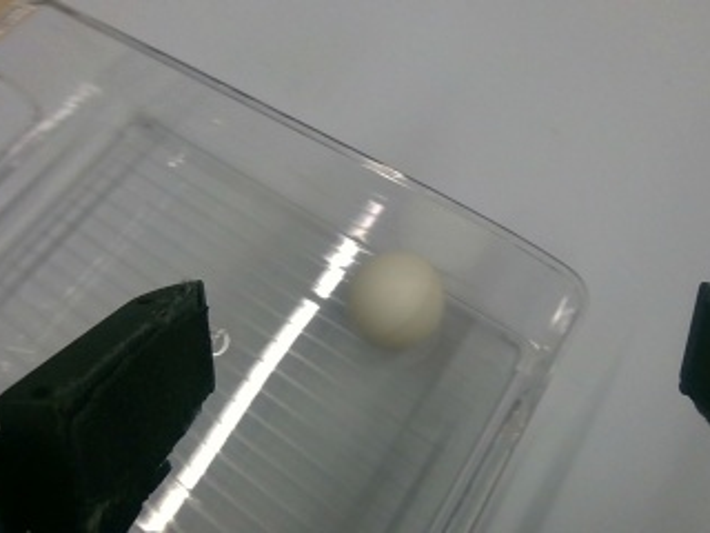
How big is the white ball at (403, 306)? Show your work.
True size ≈ 3.8 cm
Endpoints: (363, 266), (431, 334)
Size in the image = √((431 − 363)² + (334 − 266)²) = 96 px
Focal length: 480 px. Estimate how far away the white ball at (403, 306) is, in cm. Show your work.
Distance from the camera = focal length × true size ÷ size in the image = 480 × 3.8 ÷ 96 = 19.0 cm
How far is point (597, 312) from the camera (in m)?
0.23
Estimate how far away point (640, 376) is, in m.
0.21
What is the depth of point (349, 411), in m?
0.21
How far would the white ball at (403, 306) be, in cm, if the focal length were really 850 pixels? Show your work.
Distance from the camera = focal length × true size ÷ size in the image = 850 × 3.8 ÷ 96 = 33.6 cm
